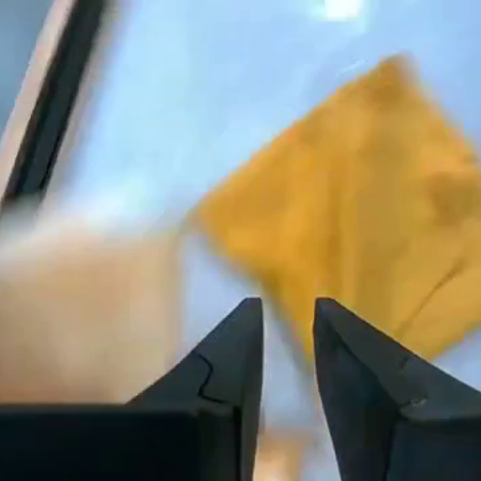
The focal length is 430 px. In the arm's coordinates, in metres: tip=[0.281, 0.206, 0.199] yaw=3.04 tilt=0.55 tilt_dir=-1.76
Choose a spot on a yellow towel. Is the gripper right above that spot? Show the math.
Yellow towel: at (358, 218)
Where the gripper would land: (252, 328)
Gap right in the picture ≈ 0.076 m
Gap up in the picture ≈ 0.077 m
Picture right, in the arm's axes = (cos(yaw), sin(yaw)) = (cos(3.04), sin(3.04)) = (-0.995, 0.101)
Picture up, in the arm's axes = (-sin(yaw), cos(yaw)) = (-0.101, -0.995)
Move = gap right × picture right + gap up × picture up = 0.076 × (-0.995, 0.101) + 0.077 × (-0.101, -0.995) = (-0.083, -0.069) m
New position = tip + move = (0.281, 0.206) + (-0.083, -0.069) = (0.198, 0.137) m
Length of the move = √((-0.083)² + (-0.069)²) = 0.108 m
Lined up (within 0.02 m)? 0.108 ≥ 0.02, so no
